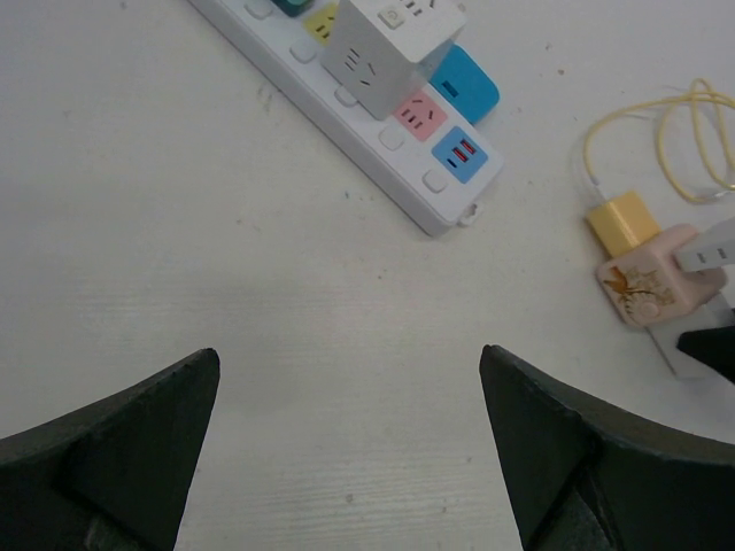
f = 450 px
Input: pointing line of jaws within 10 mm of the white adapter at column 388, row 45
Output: no
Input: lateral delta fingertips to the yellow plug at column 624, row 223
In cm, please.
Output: 20.3 right
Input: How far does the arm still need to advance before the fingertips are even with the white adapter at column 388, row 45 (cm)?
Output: 18.9
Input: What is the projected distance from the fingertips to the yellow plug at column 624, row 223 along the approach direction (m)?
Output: 0.180
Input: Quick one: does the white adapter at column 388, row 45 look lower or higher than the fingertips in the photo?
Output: higher
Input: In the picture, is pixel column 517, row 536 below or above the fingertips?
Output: below
